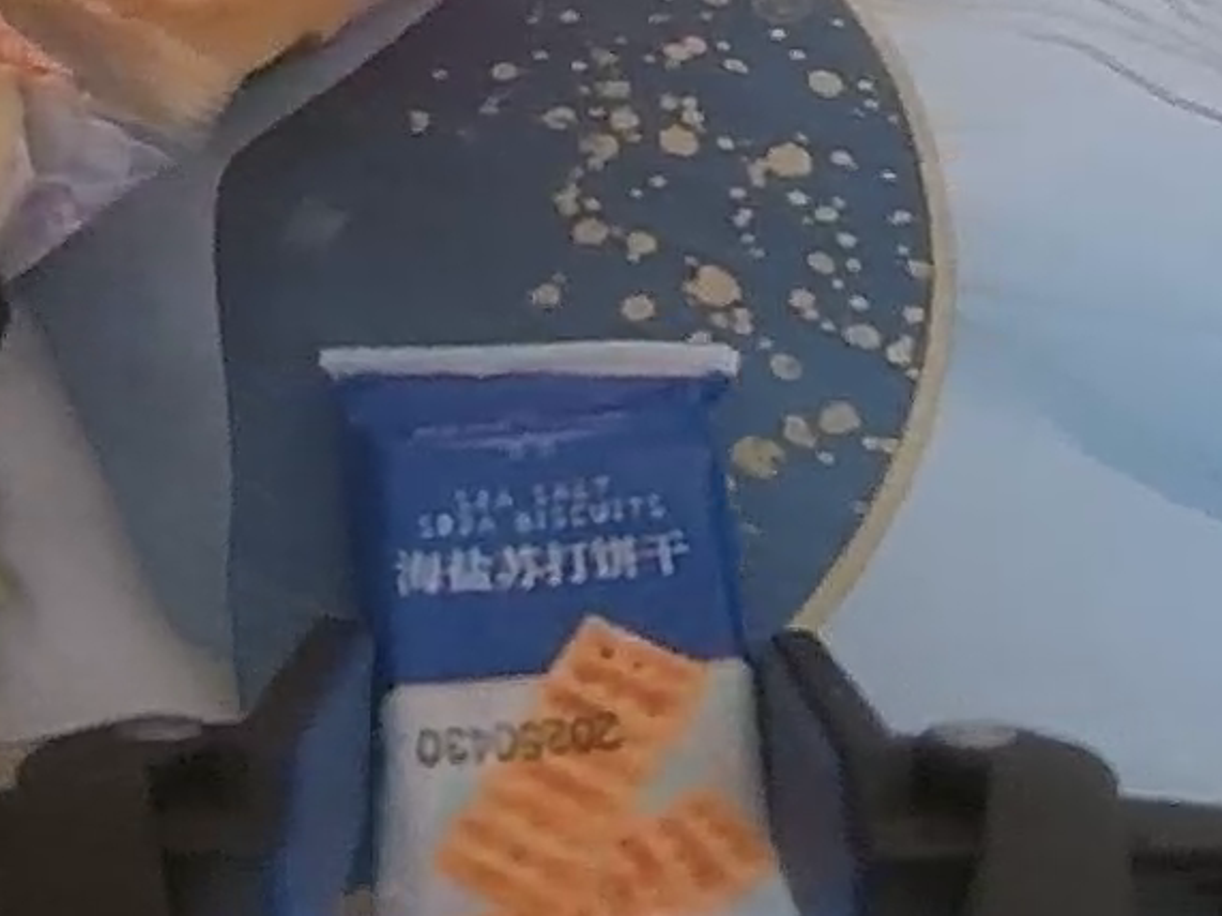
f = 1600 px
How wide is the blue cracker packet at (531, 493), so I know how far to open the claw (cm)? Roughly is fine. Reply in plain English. About 4 centimetres across.
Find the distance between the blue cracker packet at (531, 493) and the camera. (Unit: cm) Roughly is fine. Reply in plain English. Roughly 16 centimetres.
